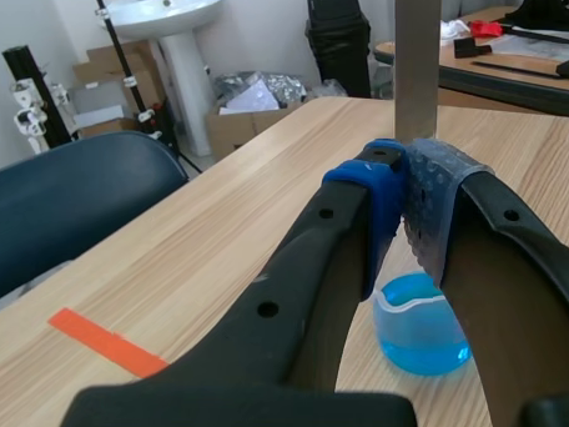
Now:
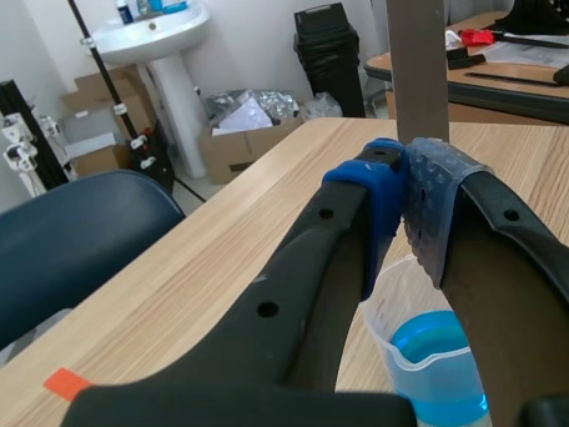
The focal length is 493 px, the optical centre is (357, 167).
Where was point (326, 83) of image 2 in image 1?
[335, 69]
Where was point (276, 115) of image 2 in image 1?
[283, 99]
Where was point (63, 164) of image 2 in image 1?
[71, 132]
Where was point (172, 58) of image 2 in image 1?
[184, 35]
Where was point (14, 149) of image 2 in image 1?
[24, 113]
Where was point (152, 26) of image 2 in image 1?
[167, 3]
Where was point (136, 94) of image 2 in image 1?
[146, 69]
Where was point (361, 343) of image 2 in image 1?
hidden
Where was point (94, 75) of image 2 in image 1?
[106, 48]
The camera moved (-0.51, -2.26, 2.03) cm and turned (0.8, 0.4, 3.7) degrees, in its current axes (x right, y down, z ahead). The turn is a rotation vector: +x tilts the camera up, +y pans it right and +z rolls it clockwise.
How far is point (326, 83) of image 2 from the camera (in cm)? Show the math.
In image 1: (335, 69)
Lens distortion: small
Without the rotation = (335, 69) rotated by (-0.8, -0.4, -3.7) degrees = (326, 78)
Parallax in y = 78 - 83 = -5 px, too small to triangulate
Depth by eye ~ 252.6 cm
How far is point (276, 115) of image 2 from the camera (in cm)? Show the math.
In image 1: (283, 99)
Lens distortion: small
Without the rotation = (283, 99) rotated by (-0.8, -0.4, -3.7) degrees = (276, 111)
Parallax in y = 111 - 115 = -4 px, too small to triangulate
Depth by eye ~ 223.1 cm
